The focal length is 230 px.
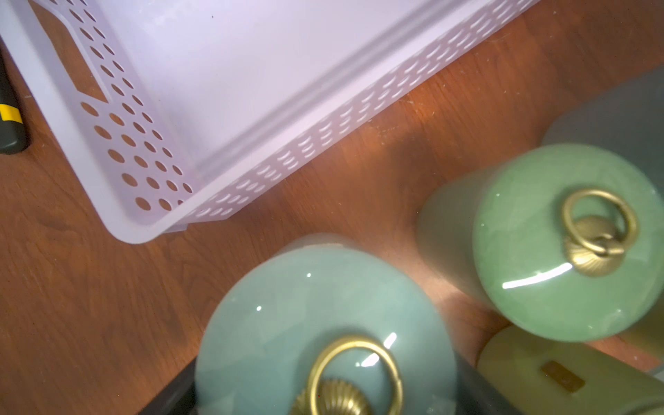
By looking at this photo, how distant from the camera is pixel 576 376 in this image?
120mm

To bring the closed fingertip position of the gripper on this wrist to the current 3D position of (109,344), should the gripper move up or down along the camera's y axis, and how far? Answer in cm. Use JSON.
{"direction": "down", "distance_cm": 5.8}

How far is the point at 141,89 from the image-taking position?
19.4cm

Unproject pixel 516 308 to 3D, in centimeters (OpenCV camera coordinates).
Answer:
(7.9, 3.8, 9.7)

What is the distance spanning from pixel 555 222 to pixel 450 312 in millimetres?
115

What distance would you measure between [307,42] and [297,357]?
0.686 ft

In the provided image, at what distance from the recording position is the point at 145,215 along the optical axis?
0.125m

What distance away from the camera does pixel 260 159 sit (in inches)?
4.28

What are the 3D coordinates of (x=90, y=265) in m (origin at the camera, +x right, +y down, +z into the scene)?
(-0.207, 0.044, 0.203)

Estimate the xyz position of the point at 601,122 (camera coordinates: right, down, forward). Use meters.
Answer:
(0.159, -0.048, 0.135)

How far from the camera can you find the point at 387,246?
0.609ft

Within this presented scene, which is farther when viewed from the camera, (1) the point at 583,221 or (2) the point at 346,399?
(1) the point at 583,221

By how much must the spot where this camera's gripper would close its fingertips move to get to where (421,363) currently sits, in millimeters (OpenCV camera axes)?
(27, -10, -30)

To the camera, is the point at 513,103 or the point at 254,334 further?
the point at 513,103

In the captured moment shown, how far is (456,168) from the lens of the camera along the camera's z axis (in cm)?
18.2

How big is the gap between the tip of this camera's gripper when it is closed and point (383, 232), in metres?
0.107

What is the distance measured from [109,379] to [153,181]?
17.9cm

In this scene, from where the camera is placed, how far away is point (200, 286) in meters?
0.196

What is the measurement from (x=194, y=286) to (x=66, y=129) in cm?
12.8

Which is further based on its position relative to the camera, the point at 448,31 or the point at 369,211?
the point at 369,211

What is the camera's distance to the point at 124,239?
114mm

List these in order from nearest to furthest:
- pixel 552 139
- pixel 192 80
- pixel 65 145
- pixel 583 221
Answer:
pixel 583 221 → pixel 65 145 → pixel 552 139 → pixel 192 80

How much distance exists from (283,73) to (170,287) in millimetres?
193

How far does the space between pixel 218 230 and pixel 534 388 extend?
9.08 inches

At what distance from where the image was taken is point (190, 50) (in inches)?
7.74

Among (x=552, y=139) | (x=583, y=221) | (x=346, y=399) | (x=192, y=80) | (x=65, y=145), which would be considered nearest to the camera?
(x=346, y=399)

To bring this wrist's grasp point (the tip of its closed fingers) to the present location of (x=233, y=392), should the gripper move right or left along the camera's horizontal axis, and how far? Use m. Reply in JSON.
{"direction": "left", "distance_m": 0.026}
